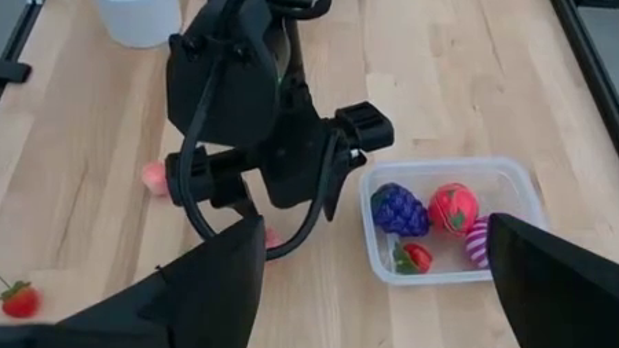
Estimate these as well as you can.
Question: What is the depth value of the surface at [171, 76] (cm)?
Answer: 22.9 centimeters.

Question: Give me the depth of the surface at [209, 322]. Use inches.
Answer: 2.9 inches.

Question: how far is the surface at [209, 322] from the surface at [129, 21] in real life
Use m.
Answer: 0.527 meters.

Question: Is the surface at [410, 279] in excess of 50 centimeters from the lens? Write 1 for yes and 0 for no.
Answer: 0

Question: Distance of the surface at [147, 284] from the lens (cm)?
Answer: 7.2 centimeters.

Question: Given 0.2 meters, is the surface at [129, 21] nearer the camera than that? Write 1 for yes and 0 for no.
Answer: 0

